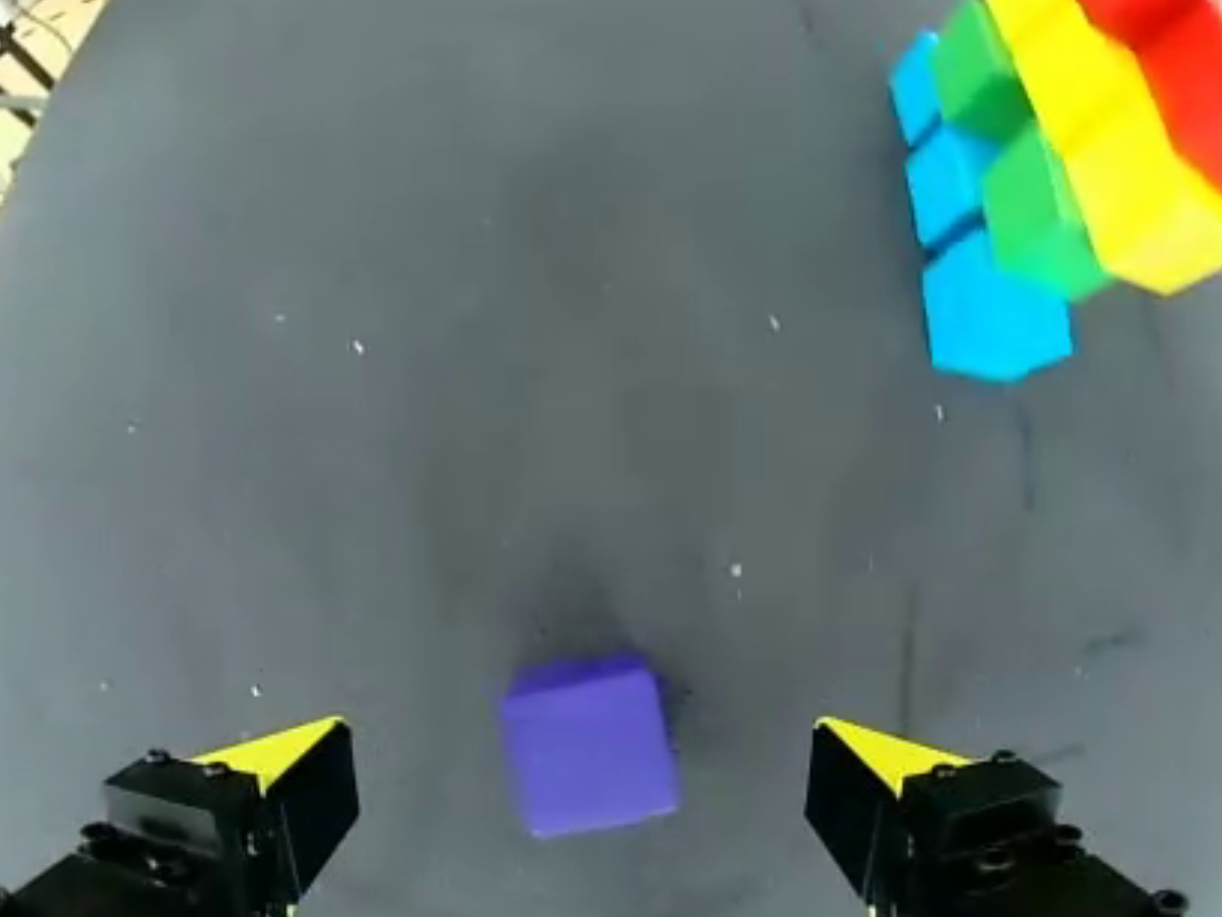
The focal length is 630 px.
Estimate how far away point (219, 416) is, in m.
0.146
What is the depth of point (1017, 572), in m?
0.148
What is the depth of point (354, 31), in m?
0.160
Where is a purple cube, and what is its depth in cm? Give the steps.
Pixel: (581, 724)
Endpoints: (511, 760), (664, 729)
Size in pixels = √((664 - 511)² + (760 - 729)²) = 156 px
Real size ≈ 2.9 cm
Distance from the camera = focal length × real size / size in pixels = 630 × 2.9 / 156 = 11.7 cm
